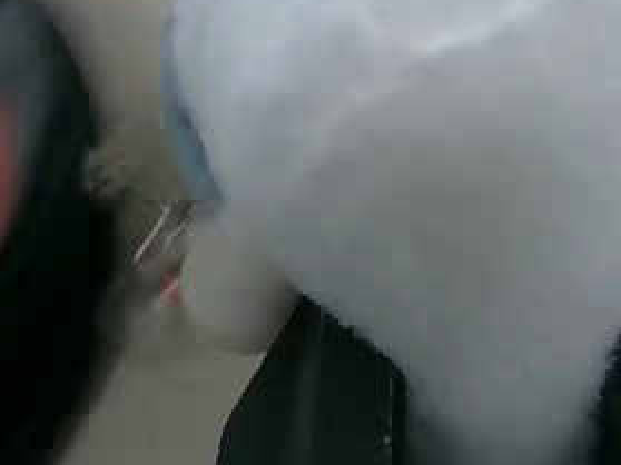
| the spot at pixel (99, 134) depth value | 195 mm |
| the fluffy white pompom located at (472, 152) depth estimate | 58 mm |
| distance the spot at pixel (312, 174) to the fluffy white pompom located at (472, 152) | 11 mm |
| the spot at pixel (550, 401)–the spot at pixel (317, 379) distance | 17 mm |
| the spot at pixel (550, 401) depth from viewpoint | 64 mm |
